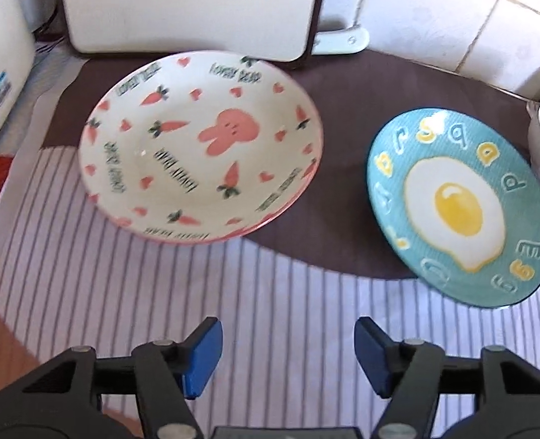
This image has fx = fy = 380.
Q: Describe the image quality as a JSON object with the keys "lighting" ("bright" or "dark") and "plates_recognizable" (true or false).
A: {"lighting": "bright", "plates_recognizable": true}
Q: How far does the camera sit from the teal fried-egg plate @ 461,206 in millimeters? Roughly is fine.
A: 329 millimetres
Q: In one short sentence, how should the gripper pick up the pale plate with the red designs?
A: Grip it gently by the rim and keep it level as you lift, since it may be breakable.
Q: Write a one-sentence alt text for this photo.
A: Two decorated plates, one pale with red designs and one teal with a fried-egg design, lie on a striped surface in front of a gripper's dark fingers.
